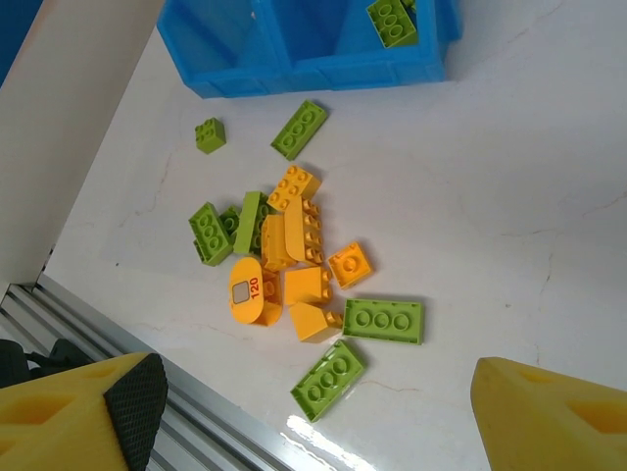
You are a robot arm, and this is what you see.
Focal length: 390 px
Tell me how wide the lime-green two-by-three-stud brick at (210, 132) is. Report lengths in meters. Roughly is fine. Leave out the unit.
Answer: 0.04
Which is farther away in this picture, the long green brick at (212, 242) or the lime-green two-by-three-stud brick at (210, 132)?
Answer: lime-green two-by-three-stud brick
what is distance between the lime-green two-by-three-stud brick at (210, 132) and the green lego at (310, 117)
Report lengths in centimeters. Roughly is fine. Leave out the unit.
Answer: 13
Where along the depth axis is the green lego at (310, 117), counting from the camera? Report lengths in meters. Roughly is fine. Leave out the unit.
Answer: 0.41
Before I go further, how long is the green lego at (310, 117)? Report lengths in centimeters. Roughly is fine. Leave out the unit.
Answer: 6
